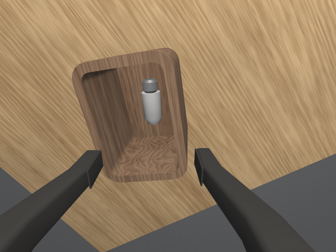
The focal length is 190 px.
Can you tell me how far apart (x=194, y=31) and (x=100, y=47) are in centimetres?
10.3

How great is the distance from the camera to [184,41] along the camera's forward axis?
0.198 meters

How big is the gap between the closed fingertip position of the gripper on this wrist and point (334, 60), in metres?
0.211

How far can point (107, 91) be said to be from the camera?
185 millimetres

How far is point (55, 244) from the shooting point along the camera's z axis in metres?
1.923

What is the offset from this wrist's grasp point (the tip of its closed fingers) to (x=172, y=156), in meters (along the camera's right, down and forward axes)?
(0.018, 0.011, 0.067)

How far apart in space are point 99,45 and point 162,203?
233 millimetres

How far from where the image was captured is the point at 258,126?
227 millimetres

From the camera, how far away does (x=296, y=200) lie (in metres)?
1.412

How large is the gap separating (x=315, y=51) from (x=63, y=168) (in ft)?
1.136

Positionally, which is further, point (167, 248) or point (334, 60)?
point (167, 248)

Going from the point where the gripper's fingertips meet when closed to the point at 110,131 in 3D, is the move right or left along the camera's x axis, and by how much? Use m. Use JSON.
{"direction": "left", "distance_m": 0.043}

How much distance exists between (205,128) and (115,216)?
21.3cm

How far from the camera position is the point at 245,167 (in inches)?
9.91

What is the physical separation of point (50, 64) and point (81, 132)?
8.9 cm

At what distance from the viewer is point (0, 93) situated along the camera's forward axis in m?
0.244

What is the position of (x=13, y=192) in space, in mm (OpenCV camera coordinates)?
(-1365, 586, 1678)

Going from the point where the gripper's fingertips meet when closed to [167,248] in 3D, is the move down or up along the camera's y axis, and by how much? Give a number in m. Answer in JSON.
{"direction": "down", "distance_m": 1.126}

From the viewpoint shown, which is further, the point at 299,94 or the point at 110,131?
the point at 299,94

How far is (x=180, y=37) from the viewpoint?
197 millimetres

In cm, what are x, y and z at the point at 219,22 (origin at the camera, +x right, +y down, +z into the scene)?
(5.1, -10.2, 18.8)

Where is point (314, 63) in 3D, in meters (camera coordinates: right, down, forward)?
(0.150, -0.064, 0.194)

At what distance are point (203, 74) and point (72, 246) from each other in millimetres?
2342

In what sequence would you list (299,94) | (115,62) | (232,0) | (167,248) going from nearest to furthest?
(115,62), (232,0), (299,94), (167,248)

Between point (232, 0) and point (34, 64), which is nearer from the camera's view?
point (232, 0)

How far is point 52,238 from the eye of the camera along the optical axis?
6.201ft

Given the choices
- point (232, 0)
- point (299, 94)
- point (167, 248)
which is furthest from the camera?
point (167, 248)
